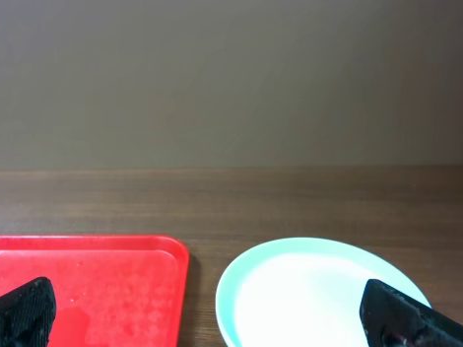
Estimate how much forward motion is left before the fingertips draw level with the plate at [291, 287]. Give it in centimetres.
Around 18.5 centimetres.
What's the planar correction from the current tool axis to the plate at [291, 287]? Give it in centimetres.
8.6 centimetres right / 17.4 centimetres down.
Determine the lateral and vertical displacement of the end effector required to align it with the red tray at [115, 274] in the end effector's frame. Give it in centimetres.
10.7 centimetres left / 18.3 centimetres down.
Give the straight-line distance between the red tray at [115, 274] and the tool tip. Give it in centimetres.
Around 30.0 centimetres.
